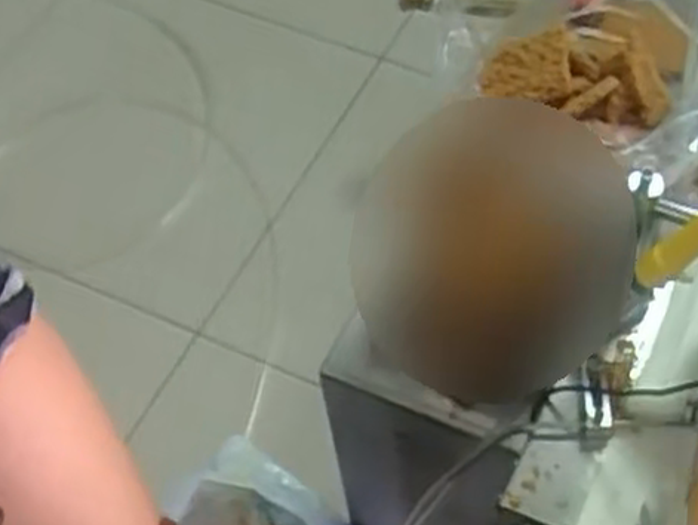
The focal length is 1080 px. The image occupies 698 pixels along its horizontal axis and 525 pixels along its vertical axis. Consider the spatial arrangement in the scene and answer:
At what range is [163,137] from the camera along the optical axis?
1.721m

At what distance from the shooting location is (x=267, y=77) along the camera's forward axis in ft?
5.788

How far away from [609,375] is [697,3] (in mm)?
255

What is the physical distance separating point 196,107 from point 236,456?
0.804 m

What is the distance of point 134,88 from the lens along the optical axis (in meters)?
1.706

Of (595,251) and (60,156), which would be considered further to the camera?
(60,156)

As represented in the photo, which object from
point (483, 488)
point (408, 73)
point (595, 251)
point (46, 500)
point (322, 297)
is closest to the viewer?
point (46, 500)

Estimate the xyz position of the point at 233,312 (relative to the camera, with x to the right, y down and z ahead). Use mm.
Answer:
(-159, 69, 1489)

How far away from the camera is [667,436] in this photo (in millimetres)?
644

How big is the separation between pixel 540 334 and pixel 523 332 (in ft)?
0.076

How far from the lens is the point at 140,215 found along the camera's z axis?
1.813 metres

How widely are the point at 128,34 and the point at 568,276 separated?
3.796 ft

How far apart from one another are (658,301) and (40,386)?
437 millimetres

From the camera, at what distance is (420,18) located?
1.451 m

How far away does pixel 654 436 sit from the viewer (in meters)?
0.647

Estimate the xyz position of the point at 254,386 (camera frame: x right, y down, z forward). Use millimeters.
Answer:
(-131, 171, 1488)

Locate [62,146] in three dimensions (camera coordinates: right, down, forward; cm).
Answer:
(-47.9, -19.4, 183.9)

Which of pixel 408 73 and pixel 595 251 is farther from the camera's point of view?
pixel 408 73

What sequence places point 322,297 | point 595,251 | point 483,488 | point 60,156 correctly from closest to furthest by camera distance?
point 595,251 < point 483,488 < point 322,297 < point 60,156

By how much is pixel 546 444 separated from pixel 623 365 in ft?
0.247

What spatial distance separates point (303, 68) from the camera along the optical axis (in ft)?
5.655

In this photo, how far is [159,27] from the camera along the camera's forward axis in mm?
1775

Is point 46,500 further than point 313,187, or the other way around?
point 313,187
